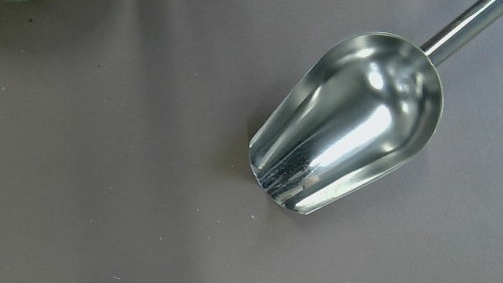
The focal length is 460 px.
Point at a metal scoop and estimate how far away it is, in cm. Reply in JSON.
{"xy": [363, 111], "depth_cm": 34.0}
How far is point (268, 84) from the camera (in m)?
0.368
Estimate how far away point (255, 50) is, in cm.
36.7
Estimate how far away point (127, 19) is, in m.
0.367
